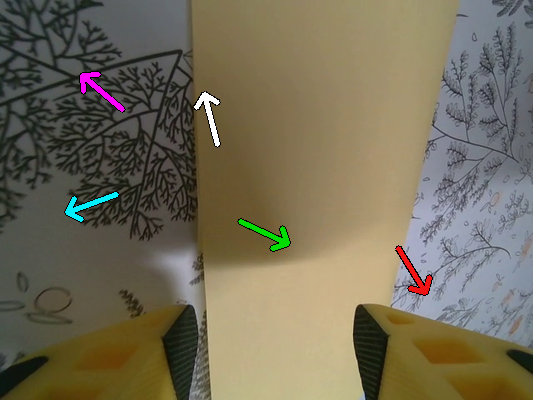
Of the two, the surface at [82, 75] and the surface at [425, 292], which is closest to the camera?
surface at [82, 75]
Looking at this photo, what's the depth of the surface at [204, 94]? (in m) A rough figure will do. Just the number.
0.08
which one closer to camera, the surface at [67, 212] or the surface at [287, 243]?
surface at [67, 212]
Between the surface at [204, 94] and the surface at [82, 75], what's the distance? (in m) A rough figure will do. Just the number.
0.03
